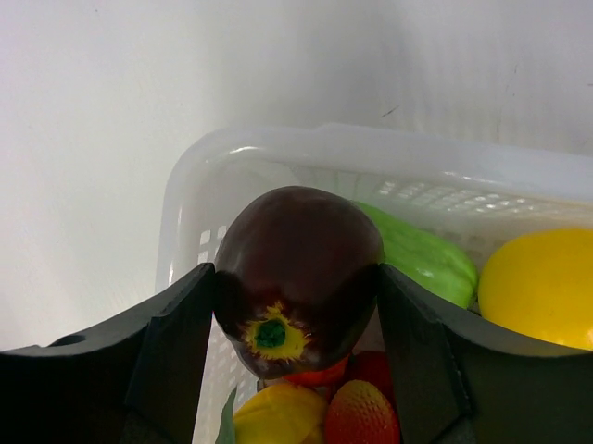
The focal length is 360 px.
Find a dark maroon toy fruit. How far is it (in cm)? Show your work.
Location: (301, 268)
Opposite edges: (298, 186), (298, 374)
Span in pixels = 374 − 186 = 188 px
Physical span ≈ 7.1 cm
Distance = focal length × physical span / span in pixels = 360 × 7.1 / 188 = 13.6 cm
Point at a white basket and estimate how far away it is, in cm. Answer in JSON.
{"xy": [223, 177], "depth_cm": 15.4}
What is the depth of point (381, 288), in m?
0.139
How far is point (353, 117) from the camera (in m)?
0.233
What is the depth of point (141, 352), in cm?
7.7
